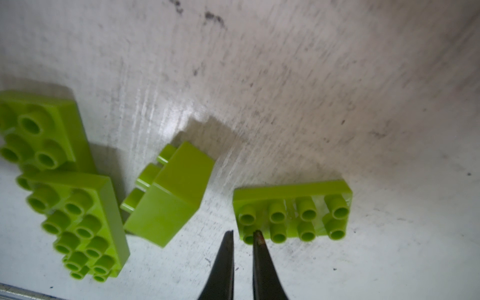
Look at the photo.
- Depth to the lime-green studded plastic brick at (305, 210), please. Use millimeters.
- 94 millimeters
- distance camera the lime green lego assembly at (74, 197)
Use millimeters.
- 79 millimeters
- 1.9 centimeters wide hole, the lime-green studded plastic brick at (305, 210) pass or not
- no
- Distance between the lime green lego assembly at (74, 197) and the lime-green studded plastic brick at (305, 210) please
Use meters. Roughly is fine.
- 0.12 meters
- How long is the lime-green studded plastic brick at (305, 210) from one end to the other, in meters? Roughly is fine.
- 0.06 meters
